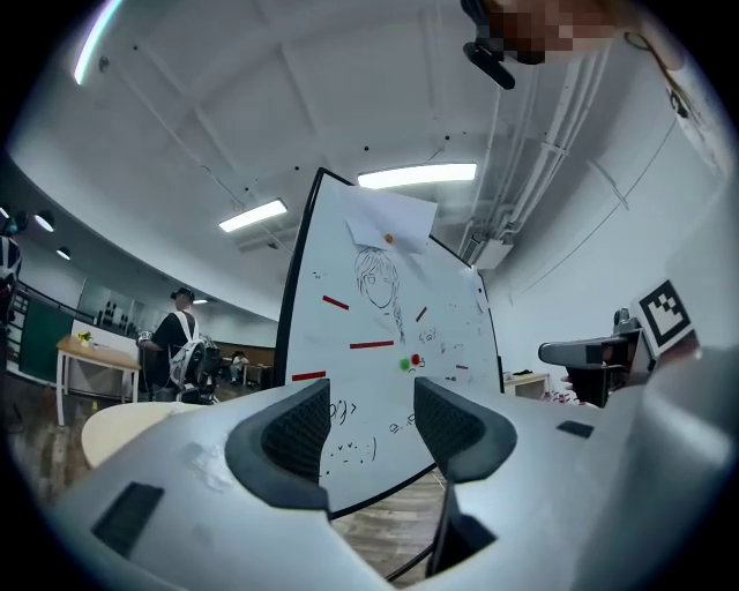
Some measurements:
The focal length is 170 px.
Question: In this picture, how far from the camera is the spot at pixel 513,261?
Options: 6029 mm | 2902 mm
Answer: 2902 mm

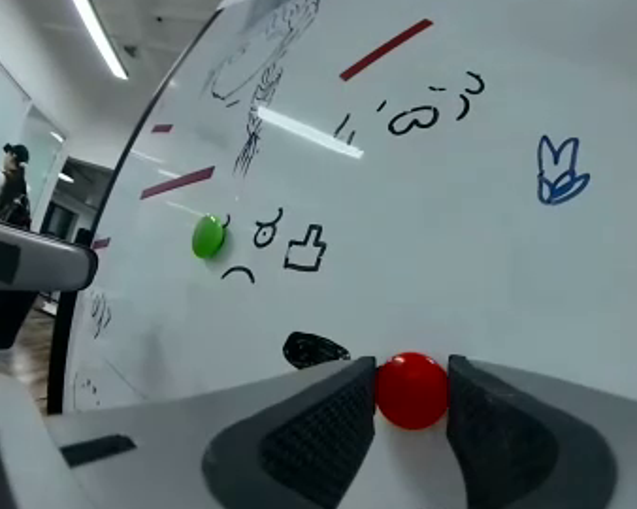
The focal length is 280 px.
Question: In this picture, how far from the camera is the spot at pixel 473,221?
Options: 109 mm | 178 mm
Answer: 109 mm

